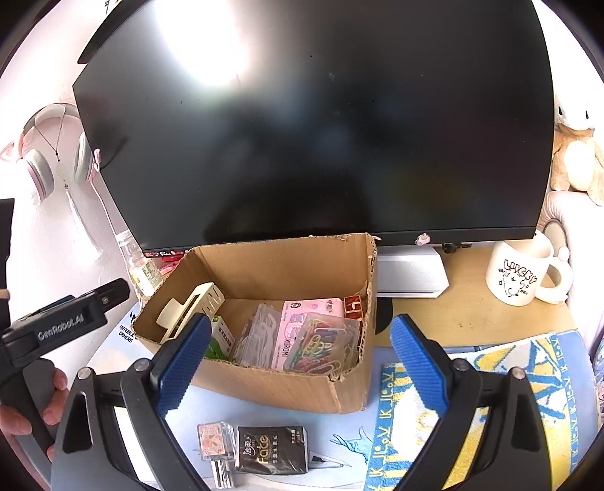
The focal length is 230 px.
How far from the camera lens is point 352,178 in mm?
208

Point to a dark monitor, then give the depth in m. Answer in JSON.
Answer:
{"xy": [310, 125], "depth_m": 0.182}

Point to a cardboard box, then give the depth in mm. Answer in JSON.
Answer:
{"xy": [272, 382], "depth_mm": 137}

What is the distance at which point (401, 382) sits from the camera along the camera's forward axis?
189 mm

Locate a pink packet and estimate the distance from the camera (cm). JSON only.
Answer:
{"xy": [298, 321], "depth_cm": 23.1}

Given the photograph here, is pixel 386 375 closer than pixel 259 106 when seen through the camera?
No

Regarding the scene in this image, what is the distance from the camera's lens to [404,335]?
0.092 metres

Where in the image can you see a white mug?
(519, 272)

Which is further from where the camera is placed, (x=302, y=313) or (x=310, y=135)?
(x=302, y=313)

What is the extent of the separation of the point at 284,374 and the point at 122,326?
1.361 feet

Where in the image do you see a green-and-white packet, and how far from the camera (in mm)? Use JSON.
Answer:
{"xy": [221, 340], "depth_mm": 249}

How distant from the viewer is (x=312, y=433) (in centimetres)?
16.9

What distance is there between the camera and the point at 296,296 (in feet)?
1.026

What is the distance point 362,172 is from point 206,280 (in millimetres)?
253

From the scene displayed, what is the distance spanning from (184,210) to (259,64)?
0.664 ft

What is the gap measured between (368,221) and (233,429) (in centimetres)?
26.1

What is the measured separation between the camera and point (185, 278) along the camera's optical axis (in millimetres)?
280

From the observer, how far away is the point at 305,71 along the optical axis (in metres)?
0.150

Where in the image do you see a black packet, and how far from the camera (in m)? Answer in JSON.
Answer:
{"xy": [270, 450], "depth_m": 0.145}

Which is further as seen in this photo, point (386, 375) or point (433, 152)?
point (386, 375)

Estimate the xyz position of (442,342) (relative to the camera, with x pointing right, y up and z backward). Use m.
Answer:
(0.163, -0.104, -0.217)

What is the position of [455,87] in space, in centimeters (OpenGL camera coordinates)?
(12.9, 13.7, -12.6)

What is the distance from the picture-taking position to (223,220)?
0.272 metres
